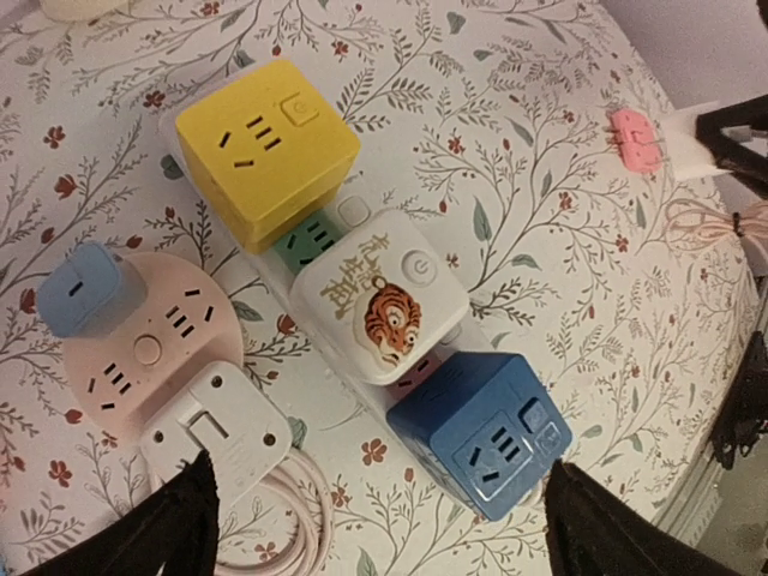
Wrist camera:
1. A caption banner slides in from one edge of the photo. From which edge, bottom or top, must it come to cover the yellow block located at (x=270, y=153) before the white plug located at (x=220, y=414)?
top
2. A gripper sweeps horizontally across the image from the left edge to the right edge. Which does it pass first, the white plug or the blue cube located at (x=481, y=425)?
the white plug
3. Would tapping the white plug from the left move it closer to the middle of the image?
yes
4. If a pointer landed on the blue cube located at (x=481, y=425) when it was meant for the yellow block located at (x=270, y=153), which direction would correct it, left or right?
left
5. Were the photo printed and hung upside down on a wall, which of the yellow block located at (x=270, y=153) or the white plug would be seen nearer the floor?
the yellow block
